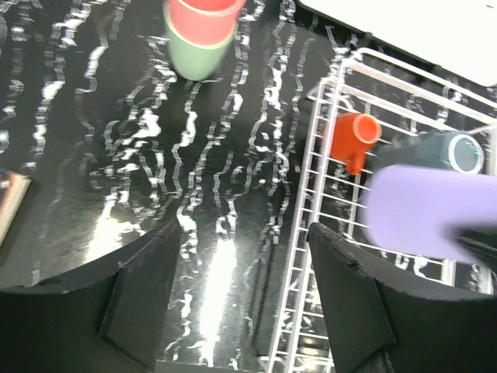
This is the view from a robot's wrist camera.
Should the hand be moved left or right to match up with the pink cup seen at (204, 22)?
left
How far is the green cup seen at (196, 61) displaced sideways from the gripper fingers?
left 2.5 inches
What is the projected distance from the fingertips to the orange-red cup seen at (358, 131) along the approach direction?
about 8.5 inches
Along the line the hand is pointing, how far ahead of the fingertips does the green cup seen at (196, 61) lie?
about 10.5 inches
